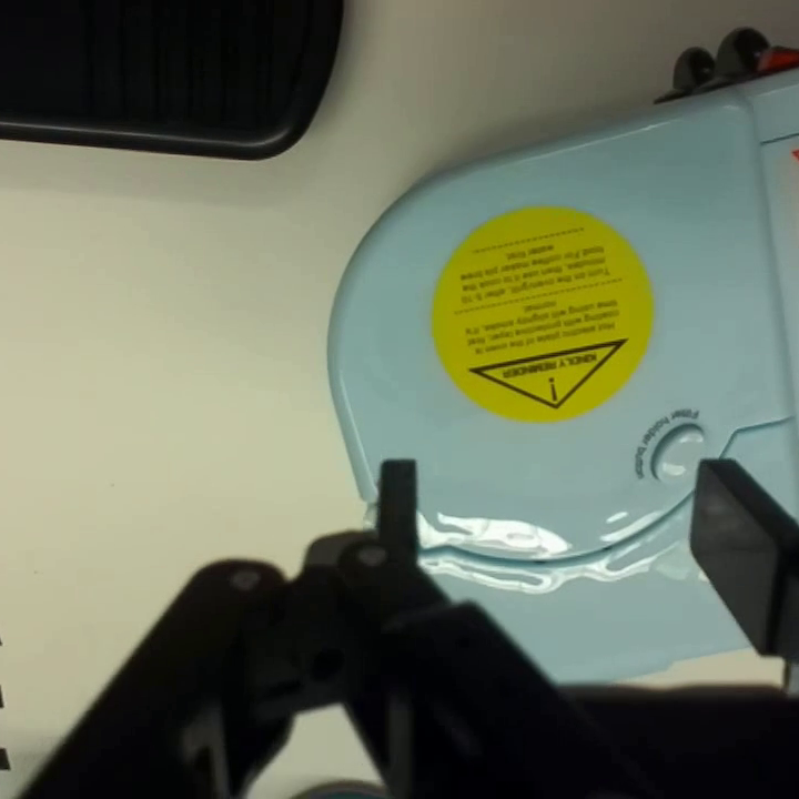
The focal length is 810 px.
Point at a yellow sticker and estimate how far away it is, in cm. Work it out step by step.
Location: (543, 315)
Opposite edges: (431, 314), (653, 314)
Size in pixels = 653 - 431 = 222 px
Real size: about 6.5 cm
Depth = focal length * real size / size in pixels = 810 * 6.5 / 222 = 23.7 cm
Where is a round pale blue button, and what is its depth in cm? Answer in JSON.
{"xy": [677, 453], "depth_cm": 24.9}
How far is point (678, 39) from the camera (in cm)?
41.0
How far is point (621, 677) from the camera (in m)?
0.277
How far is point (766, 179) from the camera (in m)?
0.230
